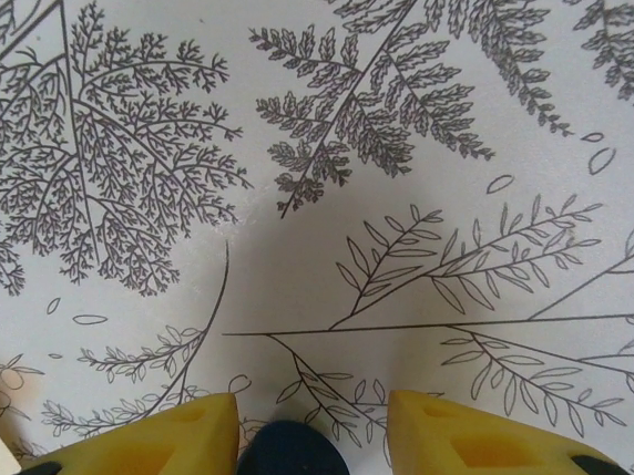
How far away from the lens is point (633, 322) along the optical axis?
8.4 cm

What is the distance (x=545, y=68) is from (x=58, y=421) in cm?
13.9

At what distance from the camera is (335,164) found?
83 millimetres

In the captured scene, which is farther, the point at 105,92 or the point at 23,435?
the point at 23,435

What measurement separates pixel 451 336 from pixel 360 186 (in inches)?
1.44

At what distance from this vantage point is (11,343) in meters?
0.107

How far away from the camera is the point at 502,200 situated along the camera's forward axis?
8.0 centimetres

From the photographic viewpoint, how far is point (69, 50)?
8.3 cm

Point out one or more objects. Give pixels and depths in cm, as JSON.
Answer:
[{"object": "dark blue cap", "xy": [292, 471], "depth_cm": 8.9}]

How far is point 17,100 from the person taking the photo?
8.8 centimetres

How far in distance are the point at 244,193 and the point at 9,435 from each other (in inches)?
3.99

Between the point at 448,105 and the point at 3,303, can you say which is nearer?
the point at 448,105

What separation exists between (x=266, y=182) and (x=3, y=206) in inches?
2.43

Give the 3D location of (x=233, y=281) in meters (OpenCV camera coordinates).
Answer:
(-0.018, 0.010, 0.093)

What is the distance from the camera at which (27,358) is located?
108mm

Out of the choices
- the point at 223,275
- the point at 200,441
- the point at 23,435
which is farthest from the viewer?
the point at 23,435

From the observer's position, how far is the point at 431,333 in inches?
3.55

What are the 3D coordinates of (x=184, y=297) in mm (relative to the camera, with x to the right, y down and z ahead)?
(-30, 13, 96)
